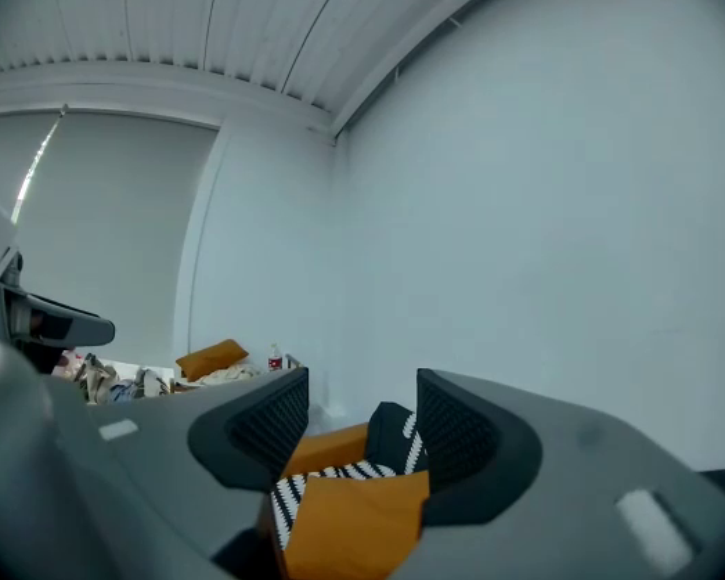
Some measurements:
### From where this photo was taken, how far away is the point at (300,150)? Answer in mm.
1537 millimetres

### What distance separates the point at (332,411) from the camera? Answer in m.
1.352 metres

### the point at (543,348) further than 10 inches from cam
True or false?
True

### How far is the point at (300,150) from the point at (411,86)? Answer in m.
1.032 metres

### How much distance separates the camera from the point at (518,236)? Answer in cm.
58.8 centimetres

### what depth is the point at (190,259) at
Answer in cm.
108.6 centimetres

